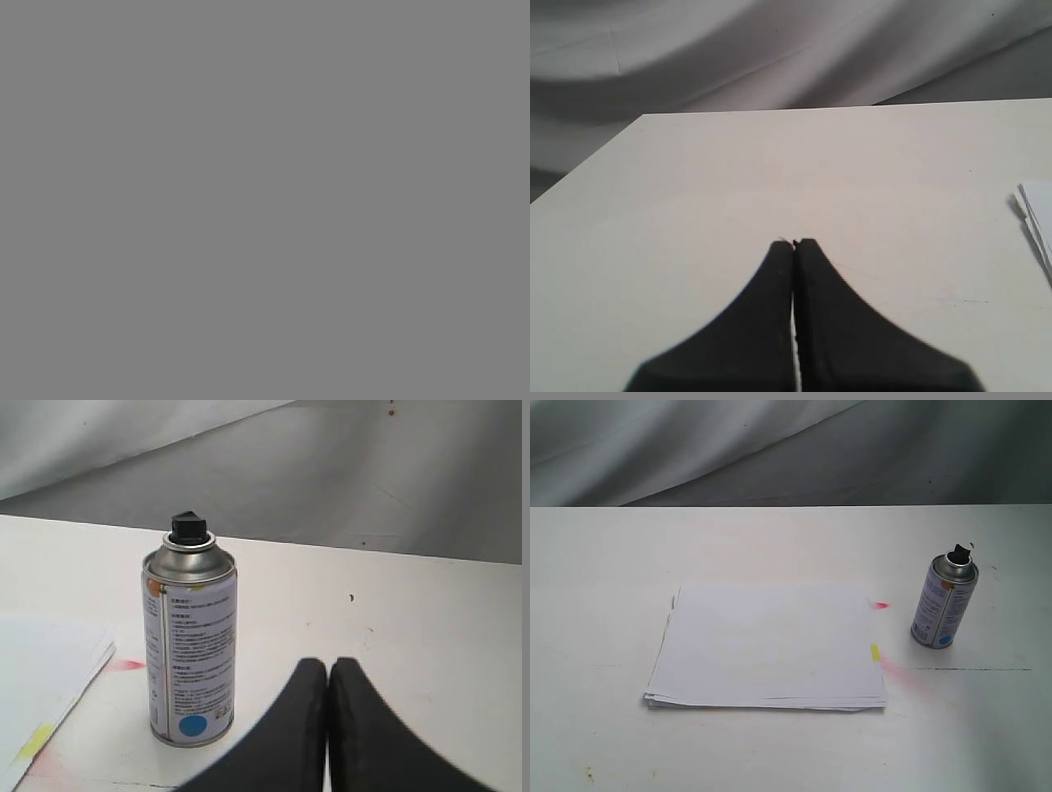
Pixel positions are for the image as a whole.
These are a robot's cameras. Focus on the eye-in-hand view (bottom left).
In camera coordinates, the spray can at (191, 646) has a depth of 0.332 m.
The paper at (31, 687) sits 0.403 m from the camera.
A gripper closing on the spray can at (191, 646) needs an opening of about 0.060 m.
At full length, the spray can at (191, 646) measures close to 0.166 m.
